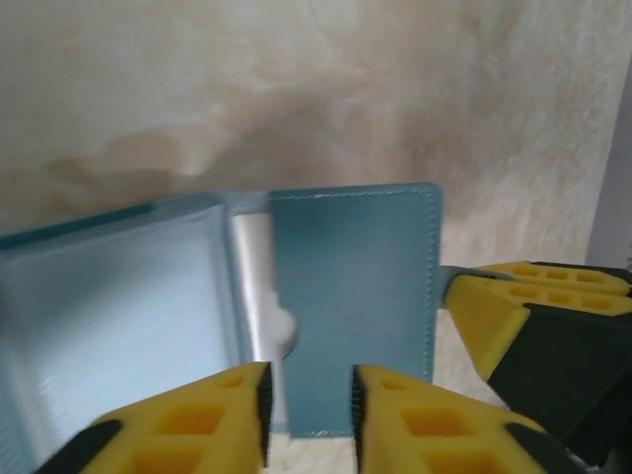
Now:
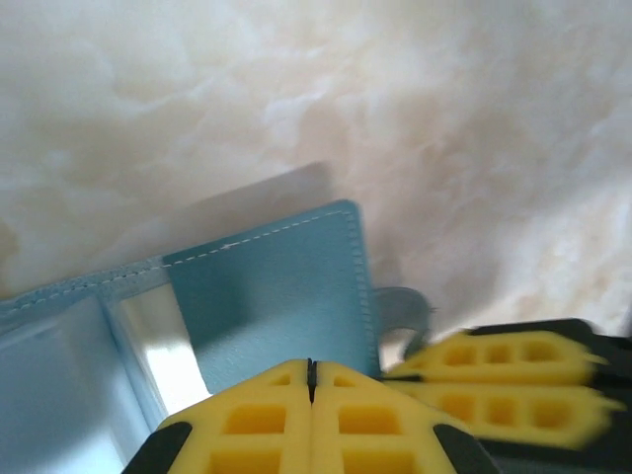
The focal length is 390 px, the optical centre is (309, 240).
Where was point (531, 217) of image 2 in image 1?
[470, 213]
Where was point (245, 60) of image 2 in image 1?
[324, 68]
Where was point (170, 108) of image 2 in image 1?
[280, 90]
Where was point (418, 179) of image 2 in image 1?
[407, 169]
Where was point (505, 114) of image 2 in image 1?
[461, 135]
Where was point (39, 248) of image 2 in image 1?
[195, 166]
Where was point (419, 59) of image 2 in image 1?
[416, 88]
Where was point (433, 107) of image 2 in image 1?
[421, 121]
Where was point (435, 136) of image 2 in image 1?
[420, 142]
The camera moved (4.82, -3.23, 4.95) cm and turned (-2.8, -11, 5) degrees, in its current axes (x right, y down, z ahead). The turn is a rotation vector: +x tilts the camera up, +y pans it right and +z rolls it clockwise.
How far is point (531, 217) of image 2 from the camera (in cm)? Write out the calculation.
Same point in image 1: (470, 213)
Lens distortion: small
With the camera's turn undone = (470, 213) rotated by (2.8, 11, -5) degrees = (563, 171)
Shift in y = 171 − 217 = -46 px
Pixels from centre = 171 − 240 = -69 px
Depth = (focal length × move down − pixels from centre × move ahead) / shift = (390 × (-3.23) − (-69) × 4.95) / (-46) = (-1259.7 − (-341.55)) / (-46) = -918.15 / (-46) = 20.0 cm
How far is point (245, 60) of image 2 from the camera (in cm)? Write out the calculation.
Same point in image 1: (324, 68)
Lens distortion: small
With the camera's turn undone = (324, 68) rotated by (2.8, 11, -5) degrees = (385, 36)
Shift in x = 385 − 245 = 140 px
Pixels from centre = 385 − 309 = 76 px
Depth = (focal length × move right − pixels from centre × move ahead) / shift = (390 × 4.82 − 76 × 4.95) / 140 = (1879.8 − 376.2) / 140 = 1503.6 / 140 = 10.7 cm
